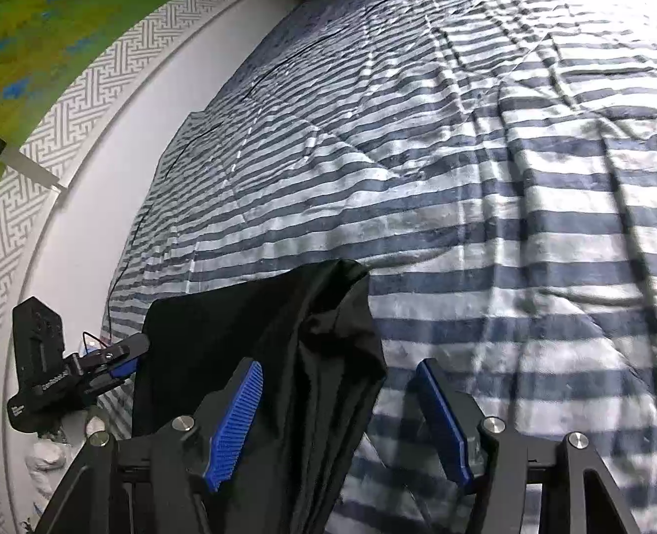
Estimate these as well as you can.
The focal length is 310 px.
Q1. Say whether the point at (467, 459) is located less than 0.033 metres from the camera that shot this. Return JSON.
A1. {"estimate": false}

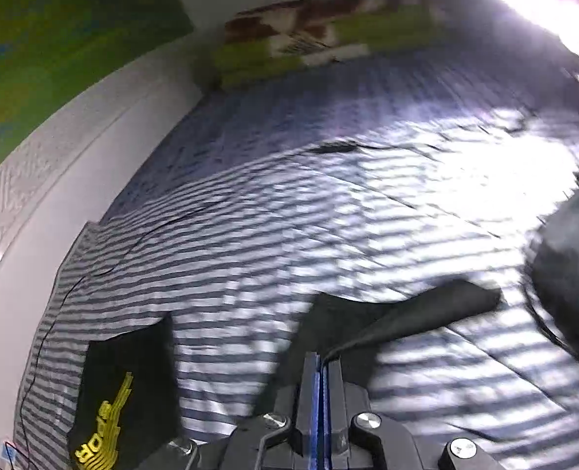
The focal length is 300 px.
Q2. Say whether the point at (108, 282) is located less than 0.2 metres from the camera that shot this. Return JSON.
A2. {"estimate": false}

